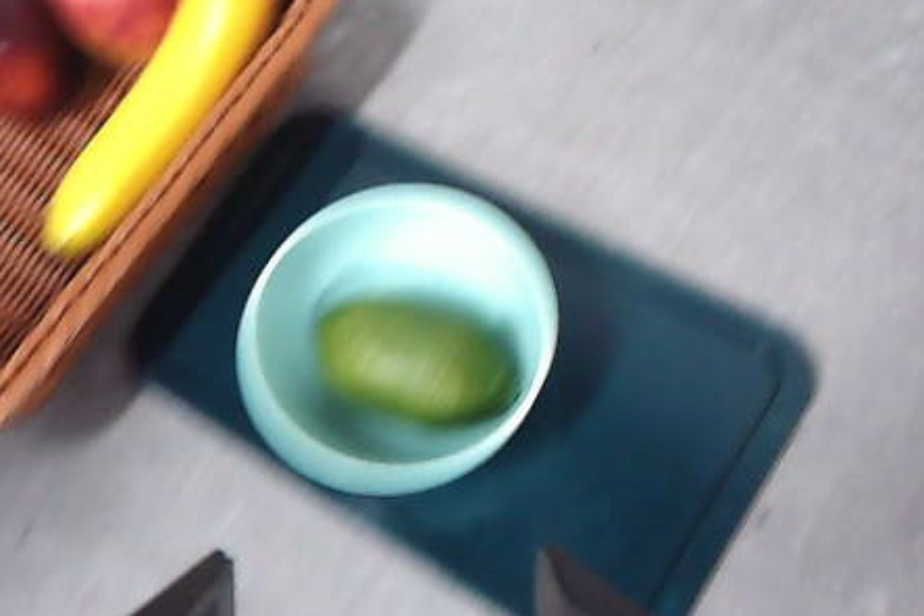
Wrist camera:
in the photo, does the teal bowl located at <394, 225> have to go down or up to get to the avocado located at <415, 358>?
Down
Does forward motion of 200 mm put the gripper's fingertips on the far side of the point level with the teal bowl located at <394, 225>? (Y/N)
N
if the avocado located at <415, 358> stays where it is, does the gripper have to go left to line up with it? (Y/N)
N
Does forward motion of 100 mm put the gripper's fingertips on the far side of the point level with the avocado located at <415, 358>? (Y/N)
N
